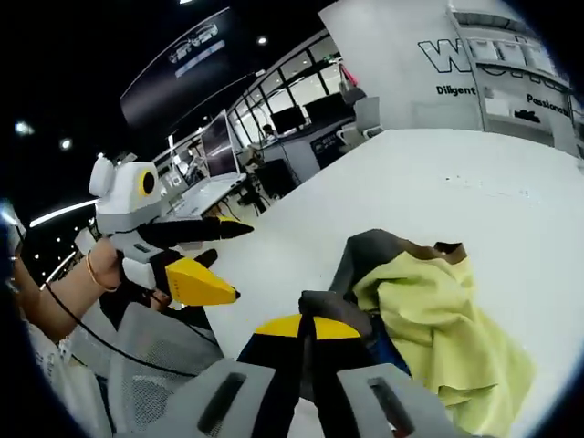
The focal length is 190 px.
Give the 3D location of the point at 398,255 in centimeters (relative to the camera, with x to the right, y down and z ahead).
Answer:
(13.5, 3.7, 24.9)

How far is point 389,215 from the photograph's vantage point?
0.364 metres

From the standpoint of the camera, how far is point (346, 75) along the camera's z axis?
1.887 metres

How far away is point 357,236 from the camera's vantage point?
0.284m

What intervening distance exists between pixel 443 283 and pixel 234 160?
639mm

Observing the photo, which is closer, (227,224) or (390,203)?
(227,224)

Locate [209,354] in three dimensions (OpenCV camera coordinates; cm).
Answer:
(-16.0, 21.3, 24.8)

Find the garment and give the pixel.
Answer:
(437,315)

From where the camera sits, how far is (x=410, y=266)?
7.22 inches

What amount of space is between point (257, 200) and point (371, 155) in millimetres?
531

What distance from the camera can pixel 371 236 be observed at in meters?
0.274

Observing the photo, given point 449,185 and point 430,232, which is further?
point 449,185

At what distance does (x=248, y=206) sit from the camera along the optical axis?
130.04 inches

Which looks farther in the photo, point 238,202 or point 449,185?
point 238,202

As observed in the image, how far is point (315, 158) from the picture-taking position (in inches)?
84.64

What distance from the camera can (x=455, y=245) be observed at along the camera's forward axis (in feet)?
0.687

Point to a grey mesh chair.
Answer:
(146,394)

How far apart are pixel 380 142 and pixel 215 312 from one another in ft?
3.000

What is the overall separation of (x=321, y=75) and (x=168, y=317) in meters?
4.167
